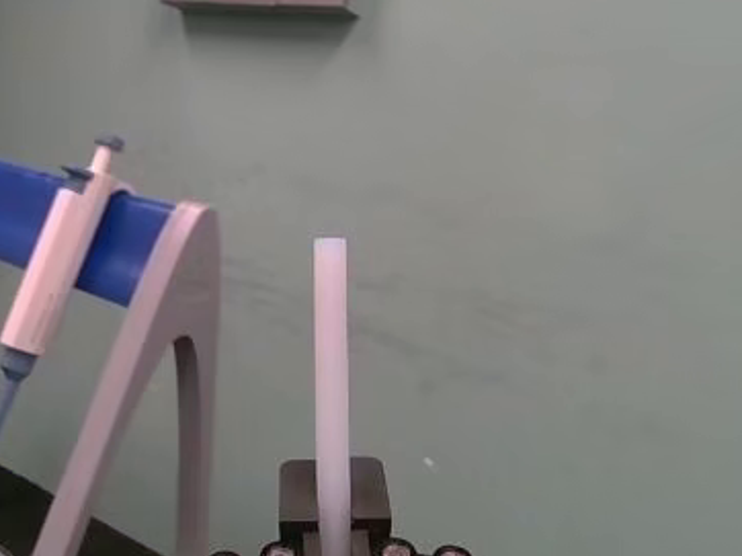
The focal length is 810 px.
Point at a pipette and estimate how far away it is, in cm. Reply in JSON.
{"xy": [76, 210], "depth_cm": 50.1}
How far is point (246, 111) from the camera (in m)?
0.931
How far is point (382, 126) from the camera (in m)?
0.835
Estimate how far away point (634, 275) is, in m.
0.690
